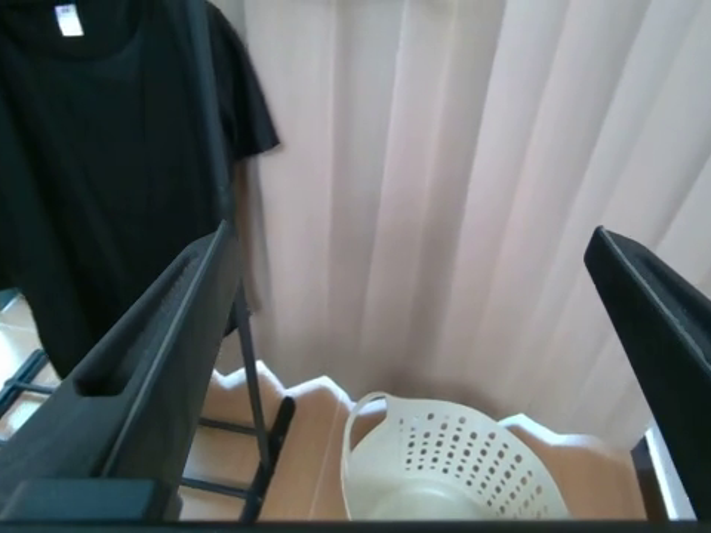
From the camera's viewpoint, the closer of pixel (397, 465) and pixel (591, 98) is pixel (591, 98).
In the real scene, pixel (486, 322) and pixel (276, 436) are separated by 24.9 inches, point to point.
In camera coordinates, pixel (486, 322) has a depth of 43.3 inches.
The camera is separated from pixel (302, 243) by 41.7 inches.
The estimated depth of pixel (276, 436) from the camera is 50.2 inches.
